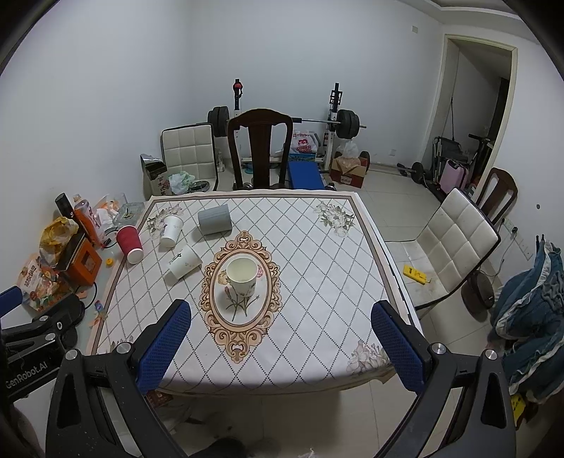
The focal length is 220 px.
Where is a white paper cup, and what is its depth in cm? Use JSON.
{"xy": [241, 271], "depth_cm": 49.6}
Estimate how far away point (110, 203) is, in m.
0.724
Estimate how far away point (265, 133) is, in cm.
126.3
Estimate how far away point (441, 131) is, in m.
2.164
